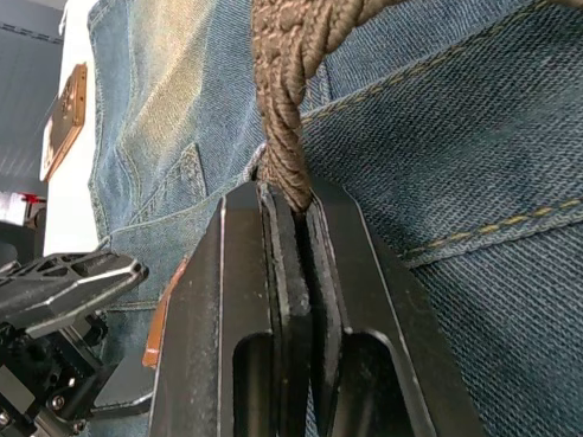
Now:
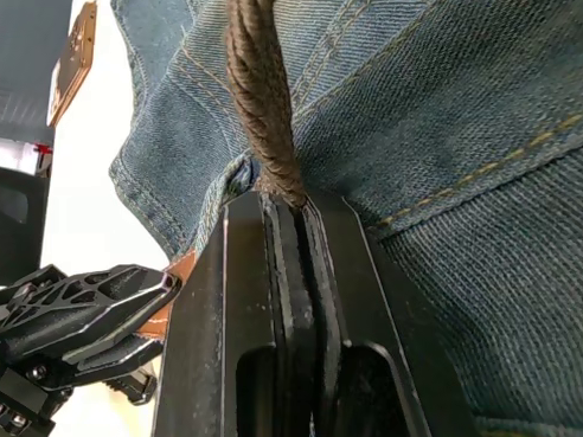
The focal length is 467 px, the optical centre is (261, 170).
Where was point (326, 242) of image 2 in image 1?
on the gripper
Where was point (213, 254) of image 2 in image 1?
on the gripper
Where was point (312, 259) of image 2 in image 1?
on the gripper
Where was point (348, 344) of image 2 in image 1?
on the gripper
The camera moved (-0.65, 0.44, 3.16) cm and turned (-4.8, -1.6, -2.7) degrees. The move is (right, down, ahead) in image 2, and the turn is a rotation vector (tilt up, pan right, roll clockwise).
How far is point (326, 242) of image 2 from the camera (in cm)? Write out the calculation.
Match in image 1: it moves with the camera, so can't triangulate
Depth by eye ≈ 7.2 cm
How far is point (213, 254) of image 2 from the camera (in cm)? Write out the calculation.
Match in image 1: it moves with the camera, so can't triangulate
Depth by eye ≈ 7.1 cm
